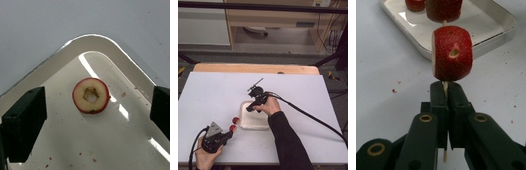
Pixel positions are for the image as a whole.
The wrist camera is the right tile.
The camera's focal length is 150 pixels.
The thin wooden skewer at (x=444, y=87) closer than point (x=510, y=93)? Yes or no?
yes
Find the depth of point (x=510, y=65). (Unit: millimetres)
188 millimetres
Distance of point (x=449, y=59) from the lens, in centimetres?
7.8 centimetres
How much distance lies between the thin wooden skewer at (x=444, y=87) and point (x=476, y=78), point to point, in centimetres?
8.1 centimetres
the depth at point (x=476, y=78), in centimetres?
16.6 centimetres
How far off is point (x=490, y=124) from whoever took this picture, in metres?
0.066 metres
